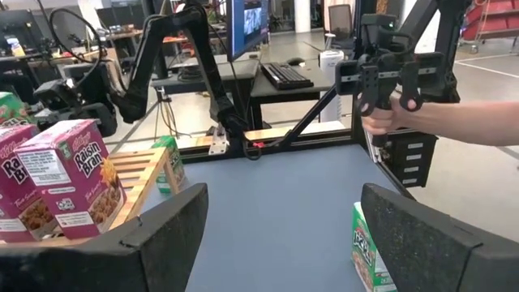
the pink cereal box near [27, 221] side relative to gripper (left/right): Left
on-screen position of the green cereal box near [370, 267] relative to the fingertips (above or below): Below
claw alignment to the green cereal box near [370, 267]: Right 13.7 cm and down 21.8 cm
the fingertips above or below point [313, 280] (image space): Above
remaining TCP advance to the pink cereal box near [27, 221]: 14.9 cm
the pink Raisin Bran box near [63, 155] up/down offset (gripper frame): Down 3.8 cm
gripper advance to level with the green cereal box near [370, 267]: 18.4 cm
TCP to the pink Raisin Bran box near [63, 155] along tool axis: 14.1 cm
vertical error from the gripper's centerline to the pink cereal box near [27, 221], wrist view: Down 12.2 cm
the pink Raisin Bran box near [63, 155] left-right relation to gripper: Left
